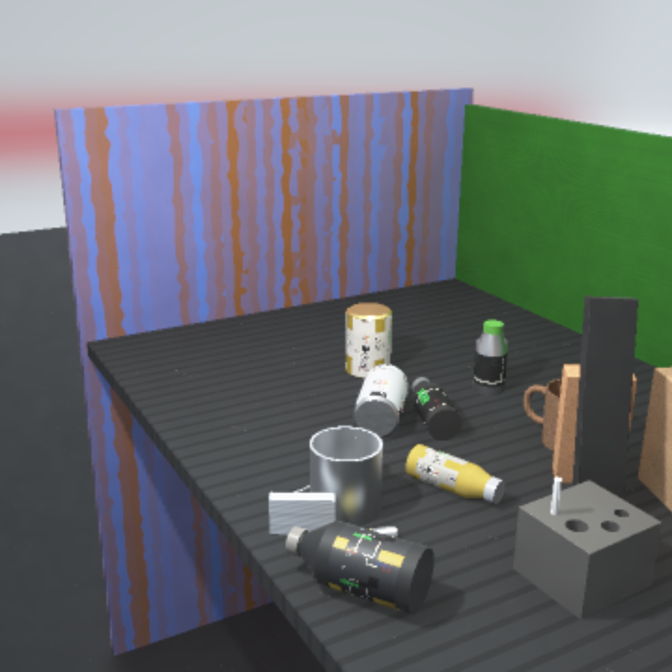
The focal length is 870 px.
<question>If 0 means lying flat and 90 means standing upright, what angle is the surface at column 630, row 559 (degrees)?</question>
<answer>90°</answer>
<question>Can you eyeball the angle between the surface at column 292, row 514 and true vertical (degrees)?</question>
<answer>0°</answer>
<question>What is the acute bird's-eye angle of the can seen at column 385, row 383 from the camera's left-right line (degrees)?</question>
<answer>80°</answer>
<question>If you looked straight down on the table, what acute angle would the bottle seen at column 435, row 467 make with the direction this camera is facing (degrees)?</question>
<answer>51°</answer>
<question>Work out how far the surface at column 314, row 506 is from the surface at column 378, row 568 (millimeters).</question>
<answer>152 millimeters</answer>
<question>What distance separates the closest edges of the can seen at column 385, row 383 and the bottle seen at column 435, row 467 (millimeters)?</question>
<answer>83 millimeters</answer>
